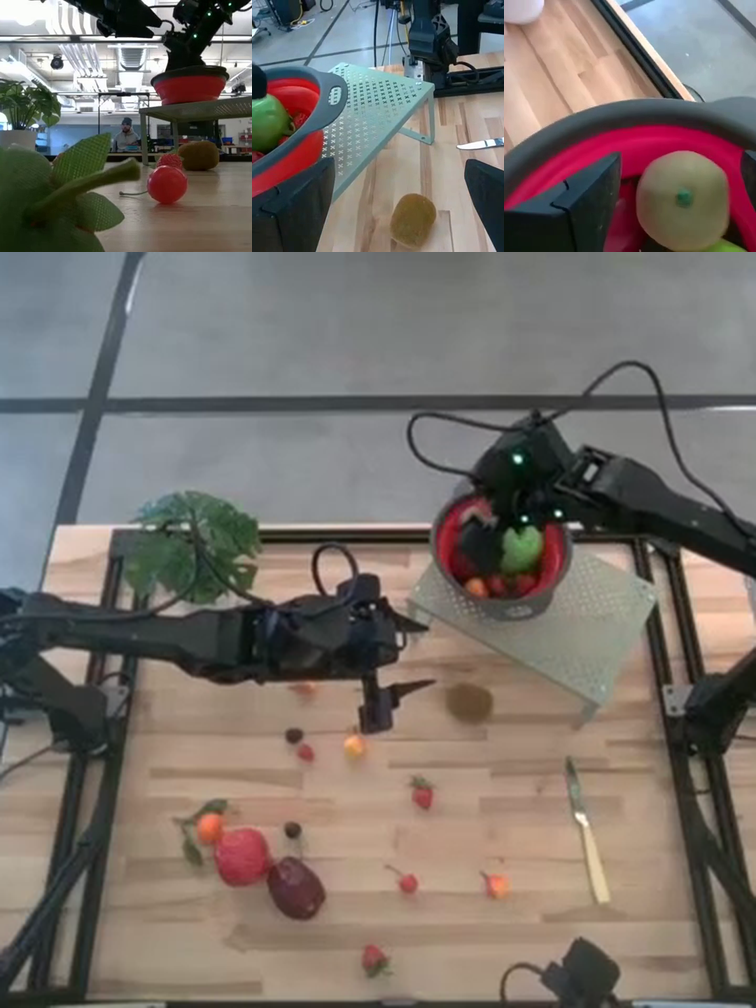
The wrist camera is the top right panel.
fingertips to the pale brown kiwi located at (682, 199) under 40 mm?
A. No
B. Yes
B

